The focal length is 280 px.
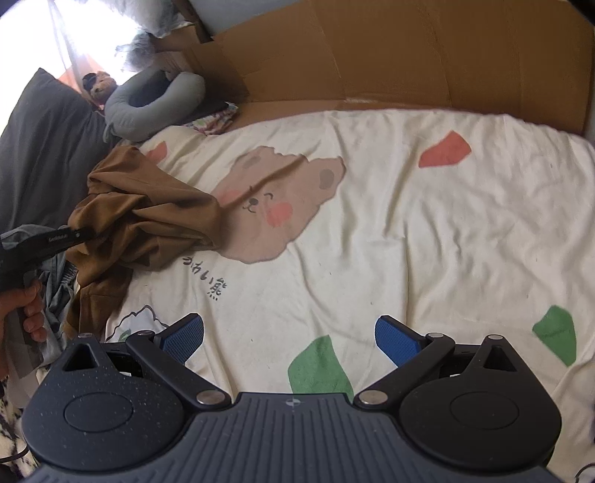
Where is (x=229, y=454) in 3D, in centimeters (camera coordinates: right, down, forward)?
(-1.2, 3.6, 3.8)

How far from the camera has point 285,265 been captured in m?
0.296

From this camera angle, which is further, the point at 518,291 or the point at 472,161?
the point at 472,161

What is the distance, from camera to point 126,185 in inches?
13.96

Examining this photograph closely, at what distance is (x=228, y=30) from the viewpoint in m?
0.479

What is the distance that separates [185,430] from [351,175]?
328 millimetres

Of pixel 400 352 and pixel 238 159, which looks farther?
pixel 238 159

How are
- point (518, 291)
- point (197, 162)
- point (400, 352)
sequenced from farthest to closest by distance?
point (197, 162) → point (518, 291) → point (400, 352)

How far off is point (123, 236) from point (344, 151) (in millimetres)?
331

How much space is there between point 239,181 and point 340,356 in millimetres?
305

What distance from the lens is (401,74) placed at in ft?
1.215

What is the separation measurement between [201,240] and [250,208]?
0.080m

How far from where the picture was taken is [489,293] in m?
0.192

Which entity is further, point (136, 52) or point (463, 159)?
point (136, 52)

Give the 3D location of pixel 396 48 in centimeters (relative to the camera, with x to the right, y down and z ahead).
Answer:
(16.2, -32.4, 33.0)

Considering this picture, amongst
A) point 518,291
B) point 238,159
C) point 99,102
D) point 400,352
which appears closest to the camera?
point 400,352

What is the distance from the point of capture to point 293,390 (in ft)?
0.711

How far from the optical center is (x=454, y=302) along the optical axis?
20.3 cm

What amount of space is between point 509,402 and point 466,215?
241 mm

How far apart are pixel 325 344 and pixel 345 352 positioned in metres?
0.019

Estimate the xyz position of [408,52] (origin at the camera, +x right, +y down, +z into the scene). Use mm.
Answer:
(178, -313, 324)

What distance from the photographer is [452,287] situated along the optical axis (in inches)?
8.30

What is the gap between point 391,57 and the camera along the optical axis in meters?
0.352
